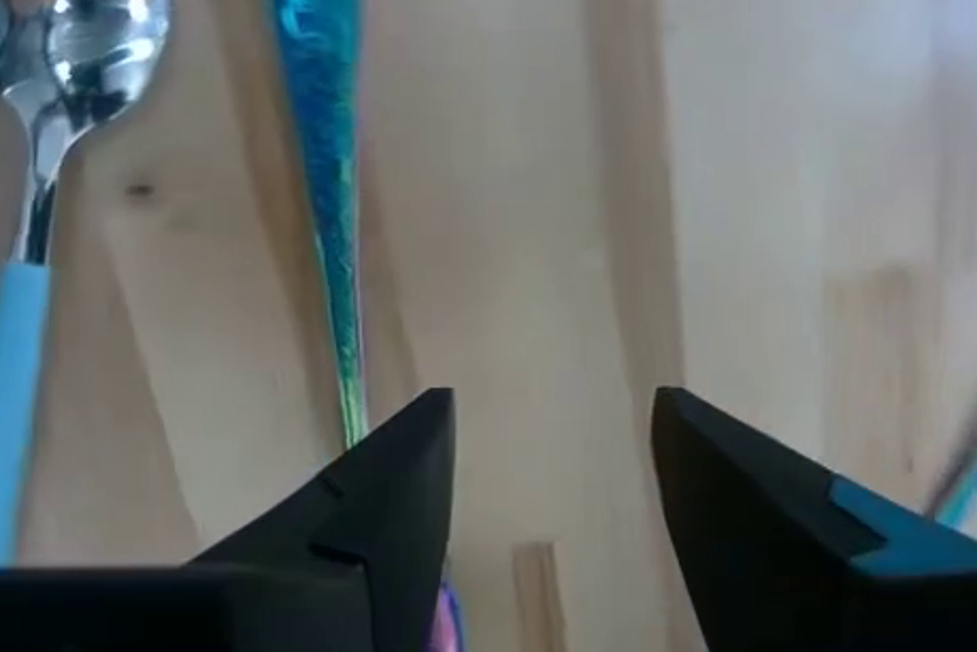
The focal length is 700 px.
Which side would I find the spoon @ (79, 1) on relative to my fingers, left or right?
left
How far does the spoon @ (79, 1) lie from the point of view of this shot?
13.2 cm
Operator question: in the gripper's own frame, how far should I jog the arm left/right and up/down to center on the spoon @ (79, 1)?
left by 9.3 cm / up by 6.4 cm
